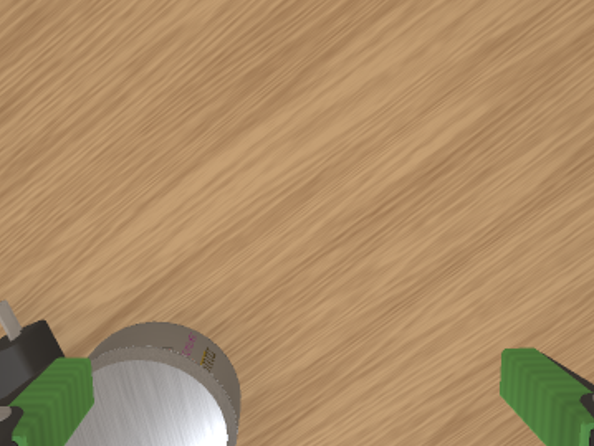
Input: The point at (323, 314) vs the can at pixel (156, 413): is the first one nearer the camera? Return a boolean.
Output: False
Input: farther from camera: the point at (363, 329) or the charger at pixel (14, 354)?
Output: The point at (363, 329) is the more distant one.
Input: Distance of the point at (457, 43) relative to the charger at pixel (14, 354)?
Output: About 25.0cm apart.
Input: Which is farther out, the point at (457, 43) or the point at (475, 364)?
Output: Probably the point at (475, 364).
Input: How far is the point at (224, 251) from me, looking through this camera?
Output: It's roughly 21.8cm from the lens.
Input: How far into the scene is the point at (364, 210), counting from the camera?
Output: Roughly 21.8cm.
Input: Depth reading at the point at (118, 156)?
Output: 20.6cm, roughly.
